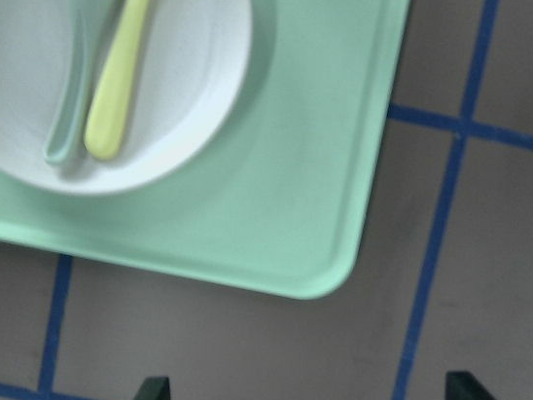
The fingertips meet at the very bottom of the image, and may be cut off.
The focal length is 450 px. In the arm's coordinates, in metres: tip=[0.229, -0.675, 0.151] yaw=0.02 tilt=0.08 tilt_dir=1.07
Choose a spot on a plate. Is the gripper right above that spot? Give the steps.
Plate: at (13, 29)
Spot straight below the gripper: (282, 298)
Gap right in the picture: about -0.165 m
Gap up in the picture: about 0.177 m
Picture right, in the arm's axes = (cos(yaw), sin(yaw)) = (cos(0.02), sin(0.02)) = (1.000, 0.020)
Picture up, in the arm's axes = (-sin(yaw), cos(yaw)) = (-0.020, 1.000)
Move = gap right * picture right + gap up * picture up = -0.165 * (1.000, 0.020) + 0.177 * (-0.020, 1.000) = (-0.169, 0.174) m
Goal = tip + move = (0.229, -0.675) + (-0.169, 0.174) = (0.060, -0.501) m
Length of the move = sqrt((-0.169)^2 + 0.174^2) = 0.243 m
Lined up (within 0.02 m)? 0.243 >= 0.02, so no
